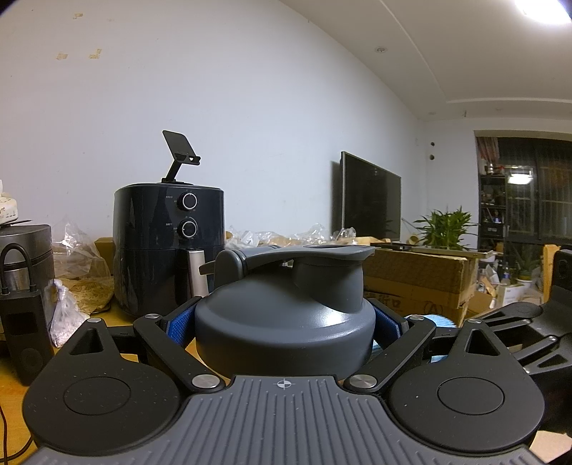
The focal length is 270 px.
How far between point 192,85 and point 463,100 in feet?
9.144

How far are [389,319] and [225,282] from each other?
0.254 feet

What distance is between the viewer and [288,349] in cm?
8.8

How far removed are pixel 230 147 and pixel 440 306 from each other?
3.336 ft

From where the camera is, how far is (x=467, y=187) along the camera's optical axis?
258.5cm

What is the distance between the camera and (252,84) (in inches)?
45.01

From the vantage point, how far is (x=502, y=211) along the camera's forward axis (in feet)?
8.171

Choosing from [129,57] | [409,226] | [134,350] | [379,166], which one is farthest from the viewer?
[409,226]

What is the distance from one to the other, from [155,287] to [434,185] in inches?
128.23

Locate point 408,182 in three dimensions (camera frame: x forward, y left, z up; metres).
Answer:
(2.522, -1.306, 0.611)

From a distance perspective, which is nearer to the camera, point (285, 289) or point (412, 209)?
point (285, 289)

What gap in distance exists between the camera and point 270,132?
1253 millimetres

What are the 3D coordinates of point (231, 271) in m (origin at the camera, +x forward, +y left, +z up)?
(0.121, 0.024, -0.014)

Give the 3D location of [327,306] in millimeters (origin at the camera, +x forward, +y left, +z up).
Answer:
(103, -17, -26)

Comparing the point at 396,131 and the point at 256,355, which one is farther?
the point at 396,131

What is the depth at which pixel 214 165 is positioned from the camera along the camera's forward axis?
106.3 centimetres

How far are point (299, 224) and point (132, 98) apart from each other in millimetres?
1043

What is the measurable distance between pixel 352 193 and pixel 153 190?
1.363 metres

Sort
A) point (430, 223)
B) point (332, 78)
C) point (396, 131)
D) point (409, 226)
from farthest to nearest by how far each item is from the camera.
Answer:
1. point (409, 226)
2. point (396, 131)
3. point (430, 223)
4. point (332, 78)

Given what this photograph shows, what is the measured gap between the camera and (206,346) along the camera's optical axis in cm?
10.3

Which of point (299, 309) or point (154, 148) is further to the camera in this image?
point (154, 148)

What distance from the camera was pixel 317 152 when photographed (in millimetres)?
1503

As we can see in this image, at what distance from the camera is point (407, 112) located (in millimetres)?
2529
